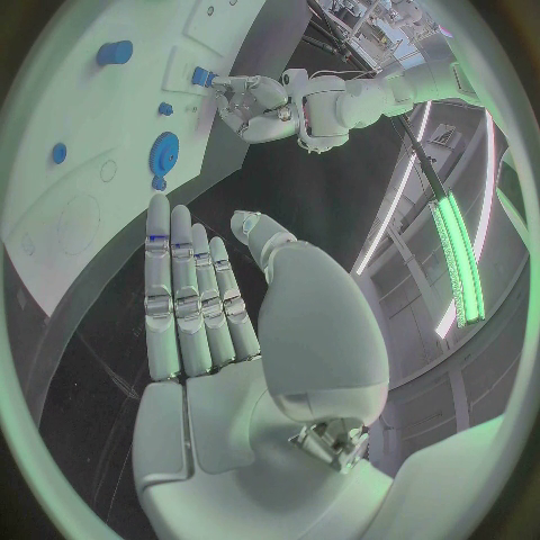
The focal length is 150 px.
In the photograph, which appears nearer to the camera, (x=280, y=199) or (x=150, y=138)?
(x=150, y=138)

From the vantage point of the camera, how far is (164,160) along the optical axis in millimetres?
187

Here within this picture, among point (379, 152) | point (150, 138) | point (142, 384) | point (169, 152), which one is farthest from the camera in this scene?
point (379, 152)

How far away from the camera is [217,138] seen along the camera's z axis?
1.147 feet

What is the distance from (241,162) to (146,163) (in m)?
0.631

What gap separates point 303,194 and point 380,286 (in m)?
2.528

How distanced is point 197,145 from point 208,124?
4.7 cm

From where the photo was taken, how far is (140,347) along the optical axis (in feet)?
1.716

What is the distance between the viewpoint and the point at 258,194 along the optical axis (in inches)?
34.36

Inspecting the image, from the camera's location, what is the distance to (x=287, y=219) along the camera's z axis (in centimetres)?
94.6

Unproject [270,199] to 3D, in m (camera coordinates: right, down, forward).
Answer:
(0.040, -0.341, 0.890)

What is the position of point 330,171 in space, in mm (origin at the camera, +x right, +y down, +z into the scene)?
(408, -485, 812)

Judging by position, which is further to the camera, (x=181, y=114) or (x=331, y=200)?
(x=331, y=200)

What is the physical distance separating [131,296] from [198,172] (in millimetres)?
578

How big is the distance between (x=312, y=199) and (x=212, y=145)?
706 mm

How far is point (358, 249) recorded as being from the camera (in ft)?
3.397

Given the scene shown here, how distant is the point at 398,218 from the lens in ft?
6.417

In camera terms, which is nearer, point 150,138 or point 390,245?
point 150,138

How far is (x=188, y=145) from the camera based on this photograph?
0.823 feet

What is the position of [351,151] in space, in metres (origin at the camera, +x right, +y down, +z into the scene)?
(0.555, -0.601, 0.757)

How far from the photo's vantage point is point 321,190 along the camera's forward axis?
862 millimetres

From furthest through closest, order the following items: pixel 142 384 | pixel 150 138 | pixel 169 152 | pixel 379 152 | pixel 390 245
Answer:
pixel 390 245 → pixel 379 152 → pixel 142 384 → pixel 169 152 → pixel 150 138

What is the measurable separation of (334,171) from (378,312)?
2.308 meters
